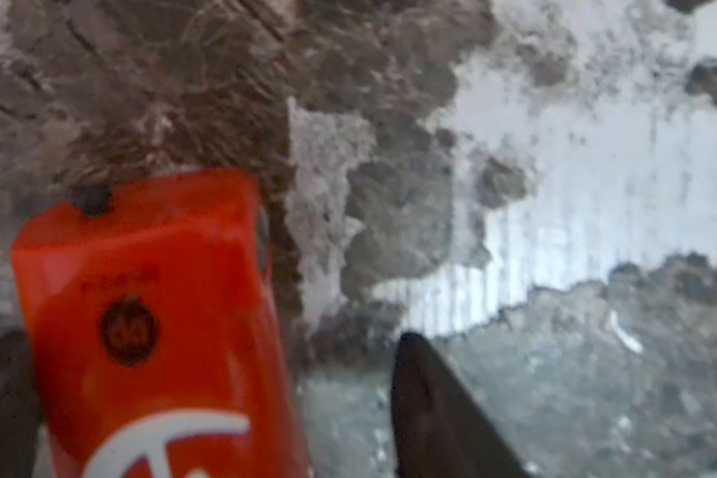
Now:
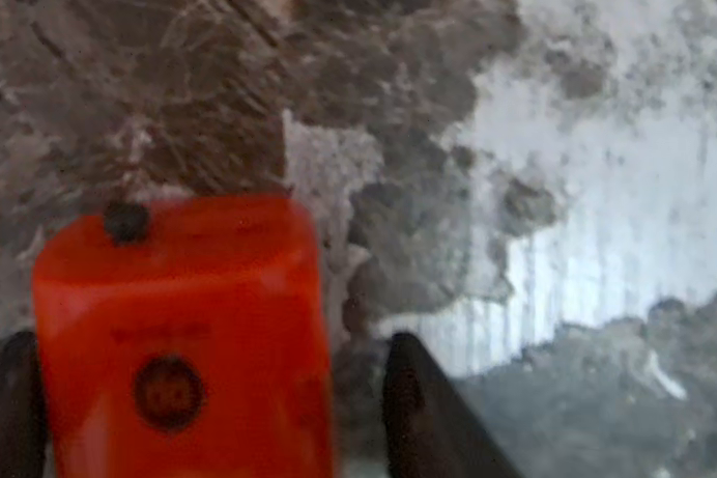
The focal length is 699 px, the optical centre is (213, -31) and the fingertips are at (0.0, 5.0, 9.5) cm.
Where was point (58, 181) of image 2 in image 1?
[88, 162]
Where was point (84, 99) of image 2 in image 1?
[112, 88]
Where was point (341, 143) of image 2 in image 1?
[339, 127]
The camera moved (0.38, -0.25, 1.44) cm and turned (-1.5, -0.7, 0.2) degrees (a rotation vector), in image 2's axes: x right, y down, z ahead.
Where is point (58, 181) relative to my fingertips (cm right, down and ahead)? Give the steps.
Same point in image 1: (88, 162)
Lens distortion: small
Without the rotation = (88, 162) rotated by (1.5, 0.7, -0.2) degrees = (98, 142)
Disparity in x = 98 − 58 = 40 px
Pixels from centre = 98 − 213 = -115 px
Depth = (focal length × move right − pixels from centre × move ahead) / disparity = (699 × 0.38 − (-115) × 1.44) / 40 = (265.62 − (-165.6)) / 40 = 431.22 / 40 = 10.8 cm
Right of the camera ≈ -2.4 cm
Down from the camera ≈ 3.1 cm
From the fingertips = (right, down, depth) − fingertips = (-2.4, 3.1, 10.8) − (0.0, 5.0, 9.5) = (-2.4, -1.9, 1.3) cm
If I closed now, would that point be between the fingertips? no
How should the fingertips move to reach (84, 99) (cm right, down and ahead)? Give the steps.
Same point in image 1: (112, 88)
Lens distortion: small
Without the rotation = (112, 88) rotated by (1.5, 0.7, -0.2) degrees = (121, 69)
Disparity in x = 121 − 84 = 37 px
Pixels from centre = 121 − 213 = -92 px
Depth = (focal length × move right − pixels from centre × move ahead) / disparity = (699 × 0.38 − (-92) × 1.44) / 37 = (265.62 − (-132.48)) / 37 = 398.1 / 37 = 10.8 cm
Right of the camera = (x − centre x) × depth / focal length = (84 − 213) × 10.8 / 699 = -2.0 cm
Down from the camera = (y − centre y) × depth / focal length = (99 − (-31)) × 10.8 / 699 = 2.0 cm
From the fingertips = (right, down, depth) − fingertips = (-2.0, 2.0, 10.8) − (0.0, 5.0, 9.5) = (-2.0, -3.0, 1.3) cm
If I closed now, would that point be between the fingertips? no
